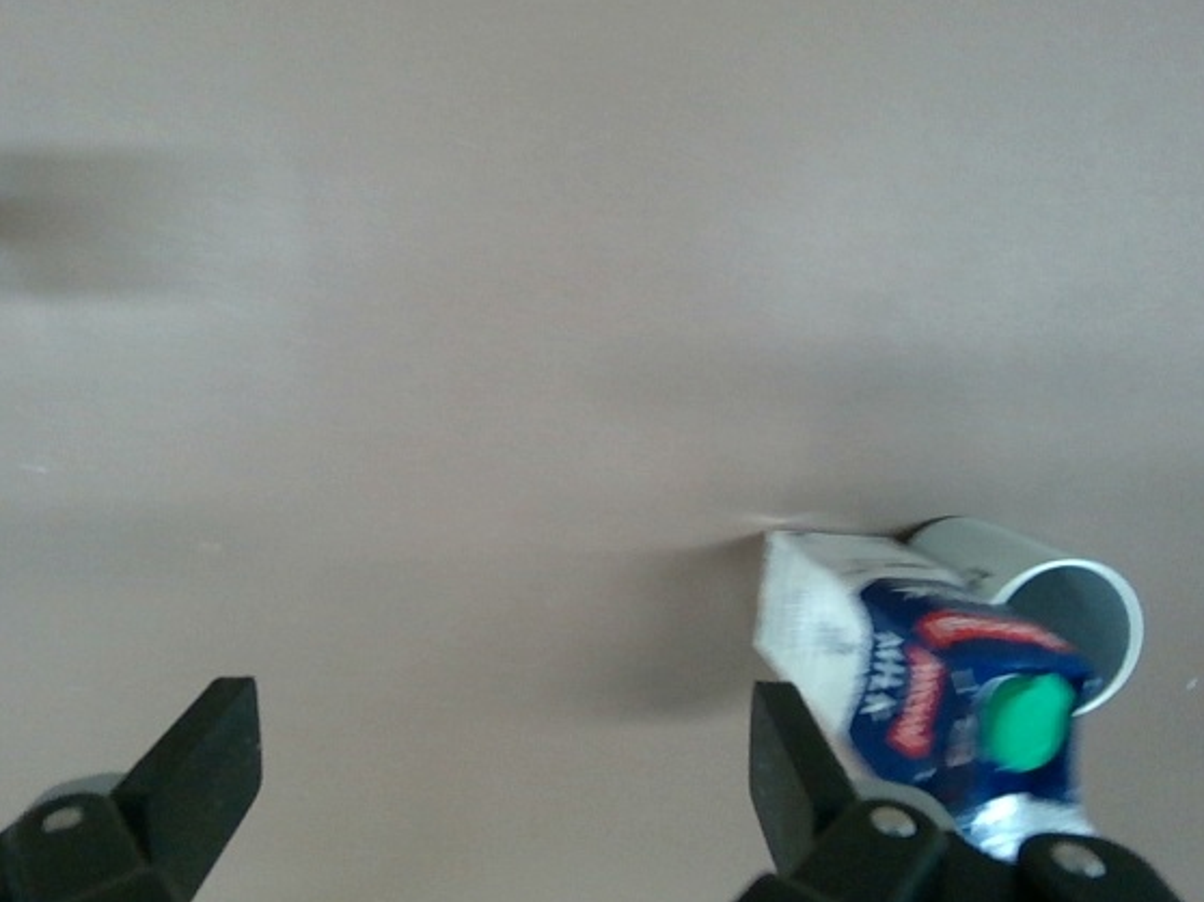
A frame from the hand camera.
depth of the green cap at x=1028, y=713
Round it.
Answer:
~30 centimeters
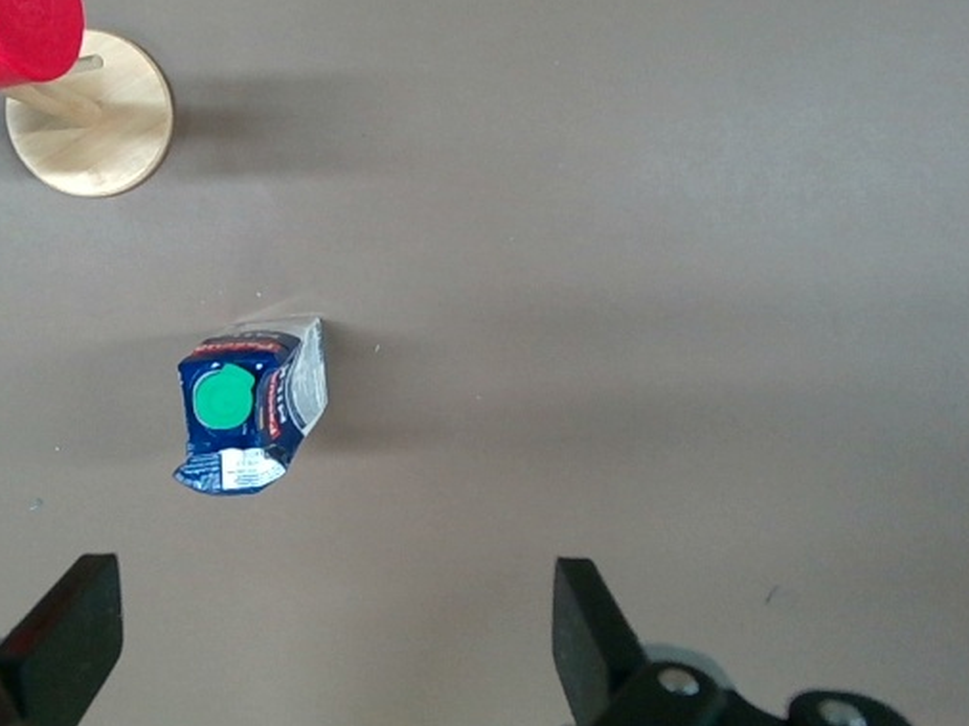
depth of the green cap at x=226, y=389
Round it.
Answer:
~40 centimeters
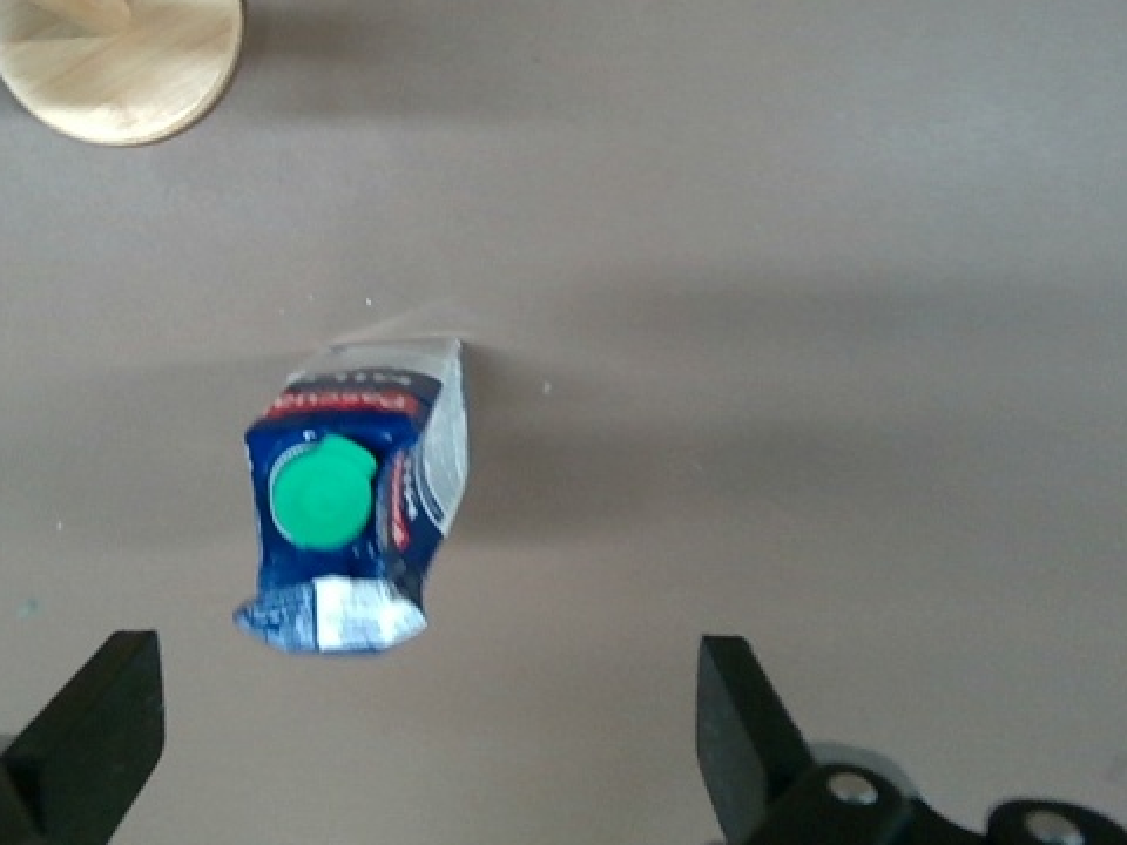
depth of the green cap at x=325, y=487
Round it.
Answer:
~29 centimeters
